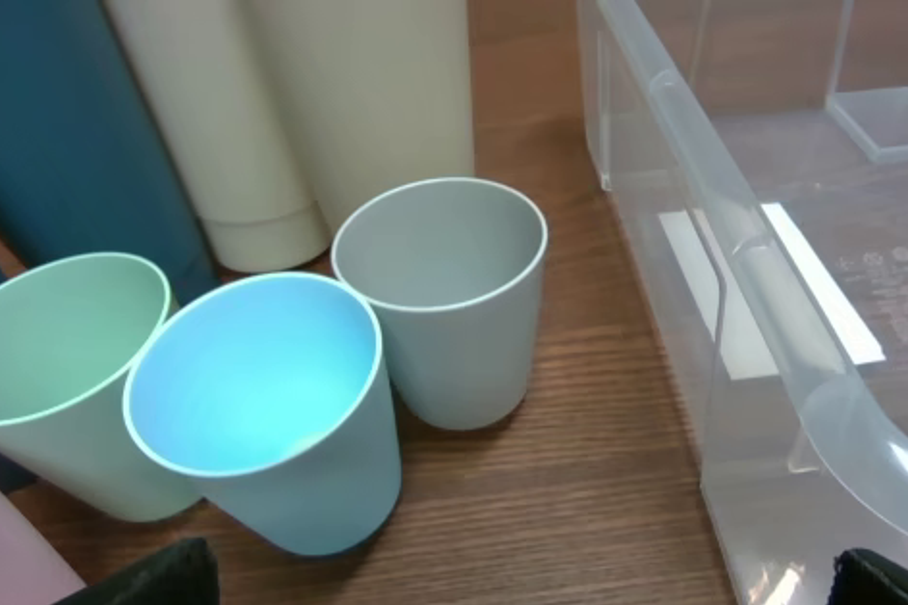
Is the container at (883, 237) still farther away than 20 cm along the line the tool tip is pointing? Yes.
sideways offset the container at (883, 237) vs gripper Right 19.1 cm.
